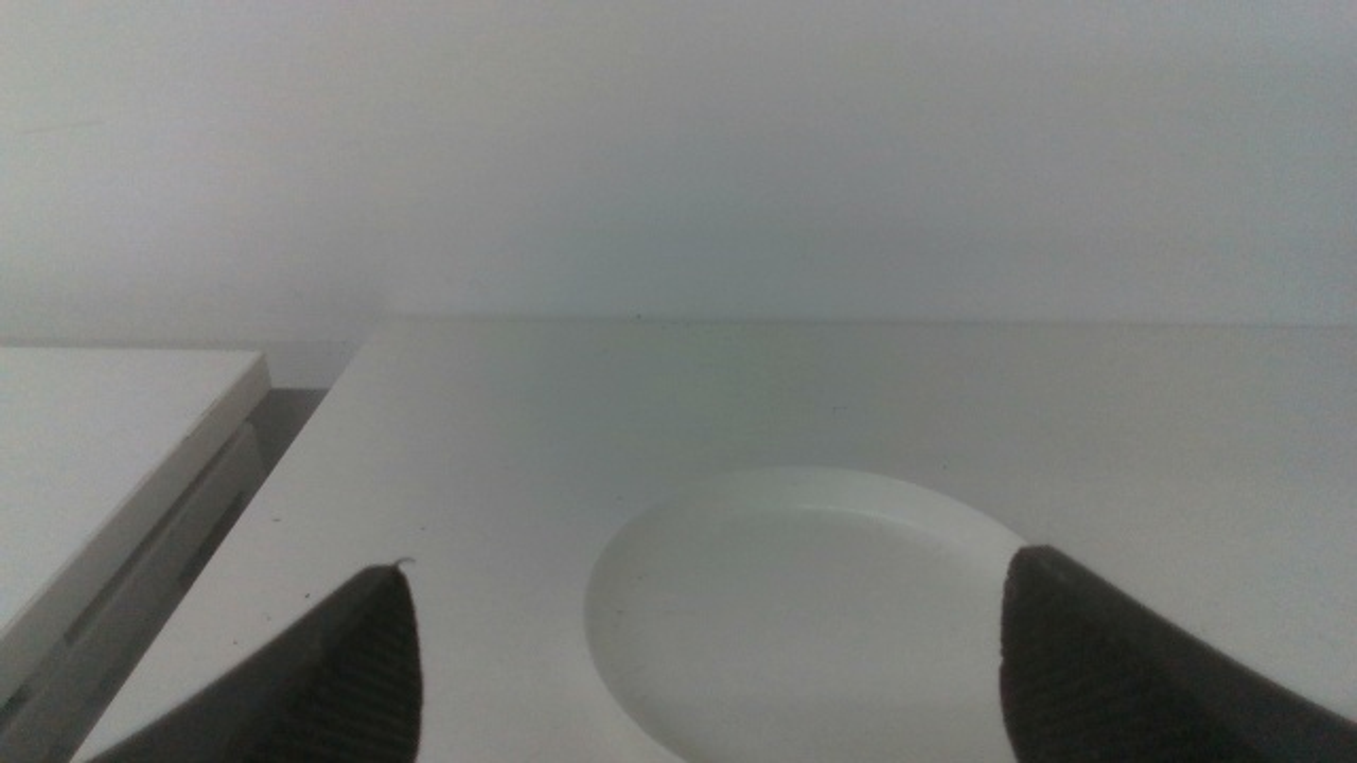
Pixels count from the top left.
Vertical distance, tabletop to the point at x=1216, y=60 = 169mm
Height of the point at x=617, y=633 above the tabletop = 0mm
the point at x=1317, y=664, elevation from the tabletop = 0mm
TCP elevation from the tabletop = 174mm
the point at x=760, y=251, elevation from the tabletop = 48mm
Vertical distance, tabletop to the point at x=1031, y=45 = 177mm
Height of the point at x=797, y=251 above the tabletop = 48mm
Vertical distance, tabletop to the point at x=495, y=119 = 131mm
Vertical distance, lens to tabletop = 253mm
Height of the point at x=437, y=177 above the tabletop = 95mm
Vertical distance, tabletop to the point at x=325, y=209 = 73mm
